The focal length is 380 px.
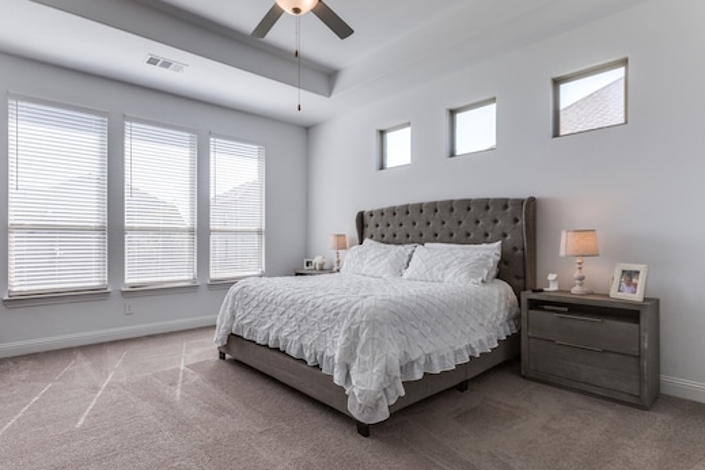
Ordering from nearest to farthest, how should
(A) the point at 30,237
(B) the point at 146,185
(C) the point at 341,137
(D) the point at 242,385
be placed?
(D) the point at 242,385
(A) the point at 30,237
(B) the point at 146,185
(C) the point at 341,137

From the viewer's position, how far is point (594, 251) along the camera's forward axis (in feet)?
10.0

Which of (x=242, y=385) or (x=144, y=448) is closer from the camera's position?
(x=144, y=448)

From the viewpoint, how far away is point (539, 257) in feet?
12.1

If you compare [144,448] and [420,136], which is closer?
[144,448]

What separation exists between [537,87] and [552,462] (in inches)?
125

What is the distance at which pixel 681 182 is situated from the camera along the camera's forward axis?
3.01 m

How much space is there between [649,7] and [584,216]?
5.35 feet

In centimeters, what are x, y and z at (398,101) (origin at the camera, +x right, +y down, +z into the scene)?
(55, -167, 491)

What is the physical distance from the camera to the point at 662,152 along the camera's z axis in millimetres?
3085

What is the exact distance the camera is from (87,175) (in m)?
3.99

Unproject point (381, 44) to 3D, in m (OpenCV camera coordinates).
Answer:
(0.28, -2.05, 4.23)

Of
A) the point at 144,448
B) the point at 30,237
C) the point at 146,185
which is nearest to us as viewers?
the point at 144,448

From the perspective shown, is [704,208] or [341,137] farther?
[341,137]

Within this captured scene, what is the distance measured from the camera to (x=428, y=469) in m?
1.87

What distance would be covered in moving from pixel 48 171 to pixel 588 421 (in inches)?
203

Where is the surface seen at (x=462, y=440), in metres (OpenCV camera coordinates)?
(0.61, 1.17, 2.16)

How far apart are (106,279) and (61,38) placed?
241 cm

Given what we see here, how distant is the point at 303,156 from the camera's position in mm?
6151

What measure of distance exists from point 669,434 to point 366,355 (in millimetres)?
1853

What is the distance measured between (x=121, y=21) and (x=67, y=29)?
470 mm

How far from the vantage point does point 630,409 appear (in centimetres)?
267

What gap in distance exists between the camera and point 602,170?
3.35 metres
